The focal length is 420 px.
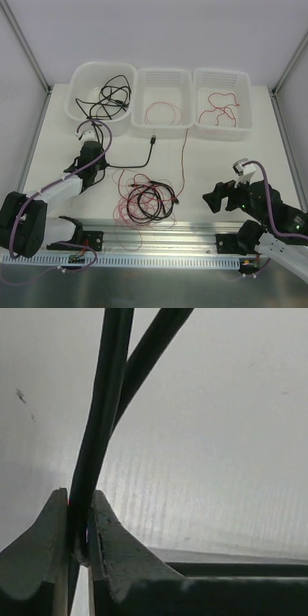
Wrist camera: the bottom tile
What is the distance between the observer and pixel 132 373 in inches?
4.90

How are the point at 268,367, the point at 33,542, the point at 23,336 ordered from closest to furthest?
1. the point at 33,542
2. the point at 23,336
3. the point at 268,367

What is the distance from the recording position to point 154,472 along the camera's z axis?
0.205m

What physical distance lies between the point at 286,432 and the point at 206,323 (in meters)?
0.070

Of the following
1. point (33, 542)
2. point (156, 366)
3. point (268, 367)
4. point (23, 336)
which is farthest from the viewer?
point (268, 367)

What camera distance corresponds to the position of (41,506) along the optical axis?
18.6 cm

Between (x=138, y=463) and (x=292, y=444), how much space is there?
8.4 centimetres

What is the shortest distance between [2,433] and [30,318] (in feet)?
0.177

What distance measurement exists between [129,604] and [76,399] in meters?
0.162

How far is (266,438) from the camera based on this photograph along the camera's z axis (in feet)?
0.743

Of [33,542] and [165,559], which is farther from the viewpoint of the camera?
[165,559]

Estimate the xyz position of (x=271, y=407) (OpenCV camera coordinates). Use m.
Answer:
(0.059, -0.028, 0.228)

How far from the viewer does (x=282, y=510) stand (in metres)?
0.230

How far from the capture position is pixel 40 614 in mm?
50

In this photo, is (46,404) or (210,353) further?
(210,353)

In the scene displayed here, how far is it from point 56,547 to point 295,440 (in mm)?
172

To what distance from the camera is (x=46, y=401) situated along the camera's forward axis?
187mm

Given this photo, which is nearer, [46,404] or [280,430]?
[46,404]

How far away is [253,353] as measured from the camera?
0.224m

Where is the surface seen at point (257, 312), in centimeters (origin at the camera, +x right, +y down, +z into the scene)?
(5.2, -7.6, 22.4)

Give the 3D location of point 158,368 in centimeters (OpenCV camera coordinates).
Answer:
(0.2, -4.5, 20.6)

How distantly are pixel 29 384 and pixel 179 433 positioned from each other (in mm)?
75

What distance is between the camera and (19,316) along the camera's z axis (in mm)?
182
